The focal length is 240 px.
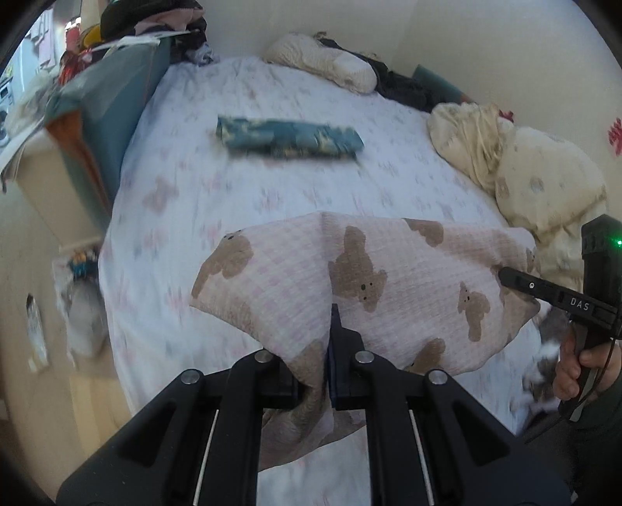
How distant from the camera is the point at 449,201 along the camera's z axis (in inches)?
21.23

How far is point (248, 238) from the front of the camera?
0.114 metres

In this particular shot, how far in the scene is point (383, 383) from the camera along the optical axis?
0.065 m

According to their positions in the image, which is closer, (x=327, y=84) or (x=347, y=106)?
(x=347, y=106)

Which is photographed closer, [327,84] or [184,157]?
[184,157]

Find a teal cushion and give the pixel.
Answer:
(101, 105)

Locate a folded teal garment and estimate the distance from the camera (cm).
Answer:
(290, 138), 42.7 cm

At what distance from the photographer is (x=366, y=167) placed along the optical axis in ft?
1.670

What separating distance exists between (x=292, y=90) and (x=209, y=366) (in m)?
0.863

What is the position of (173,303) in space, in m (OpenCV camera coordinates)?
(-0.167, 0.064, 0.251)

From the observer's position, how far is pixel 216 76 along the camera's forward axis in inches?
27.03

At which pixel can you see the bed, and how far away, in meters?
[272, 187], 0.398 meters

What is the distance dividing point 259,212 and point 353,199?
0.592 feet

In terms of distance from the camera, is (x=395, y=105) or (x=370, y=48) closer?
(x=395, y=105)

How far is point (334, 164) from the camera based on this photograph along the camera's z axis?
48.2 cm

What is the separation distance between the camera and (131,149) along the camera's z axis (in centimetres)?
32.9

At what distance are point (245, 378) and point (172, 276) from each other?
0.833ft

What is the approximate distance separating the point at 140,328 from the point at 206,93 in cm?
69.1

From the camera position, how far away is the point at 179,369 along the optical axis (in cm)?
20.5

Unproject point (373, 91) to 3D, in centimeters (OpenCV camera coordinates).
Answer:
(30.0, -77.4, 95.5)

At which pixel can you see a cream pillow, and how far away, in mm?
(323,58), 874 mm
